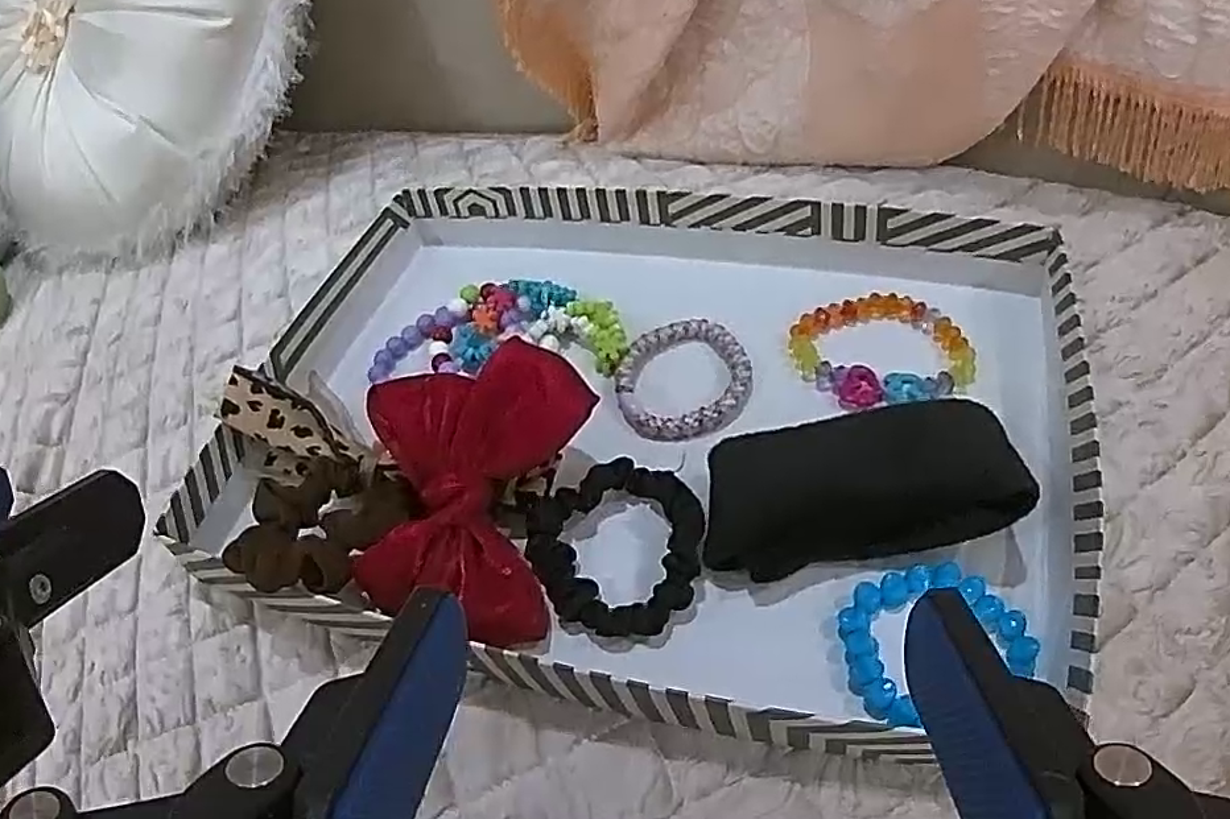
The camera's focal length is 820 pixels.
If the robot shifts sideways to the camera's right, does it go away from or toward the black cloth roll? toward
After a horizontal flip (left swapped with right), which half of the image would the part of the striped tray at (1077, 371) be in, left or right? left
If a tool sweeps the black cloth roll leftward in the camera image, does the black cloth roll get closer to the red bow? yes
